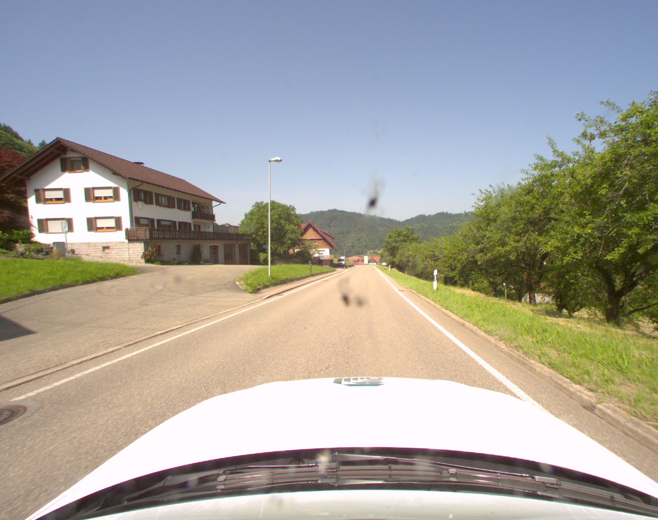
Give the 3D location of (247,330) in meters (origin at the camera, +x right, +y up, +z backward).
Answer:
(-1.90, -1.64, -7.41)

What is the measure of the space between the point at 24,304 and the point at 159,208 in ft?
82.8

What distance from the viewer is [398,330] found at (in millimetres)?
6636

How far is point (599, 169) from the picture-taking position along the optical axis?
5654 millimetres

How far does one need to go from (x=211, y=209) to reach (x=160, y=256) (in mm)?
15759

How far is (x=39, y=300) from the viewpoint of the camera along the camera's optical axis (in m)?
11.7

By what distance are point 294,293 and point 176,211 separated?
87.7ft

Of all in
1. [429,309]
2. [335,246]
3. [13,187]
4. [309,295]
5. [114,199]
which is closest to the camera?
[429,309]

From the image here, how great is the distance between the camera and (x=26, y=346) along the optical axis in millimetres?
6278

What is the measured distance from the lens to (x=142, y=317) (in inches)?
369

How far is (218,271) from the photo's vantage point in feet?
74.7

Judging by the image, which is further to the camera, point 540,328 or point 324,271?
point 324,271

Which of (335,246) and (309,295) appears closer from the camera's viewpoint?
(309,295)

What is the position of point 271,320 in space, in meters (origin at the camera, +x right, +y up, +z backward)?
(-1.52, -1.64, -8.48)

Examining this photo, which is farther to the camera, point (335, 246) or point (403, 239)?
point (335, 246)

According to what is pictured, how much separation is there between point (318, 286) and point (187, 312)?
1099cm

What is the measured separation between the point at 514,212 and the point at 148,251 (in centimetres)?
2987

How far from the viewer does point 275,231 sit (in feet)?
174

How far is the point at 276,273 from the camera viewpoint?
2324cm

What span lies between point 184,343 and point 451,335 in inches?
214

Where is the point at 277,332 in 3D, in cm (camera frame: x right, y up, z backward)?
(-113, -161, -697)

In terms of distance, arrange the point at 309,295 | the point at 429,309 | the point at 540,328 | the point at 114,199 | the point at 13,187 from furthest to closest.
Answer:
the point at 13,187 > the point at 114,199 > the point at 309,295 > the point at 429,309 > the point at 540,328

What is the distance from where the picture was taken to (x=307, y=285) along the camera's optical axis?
22682mm
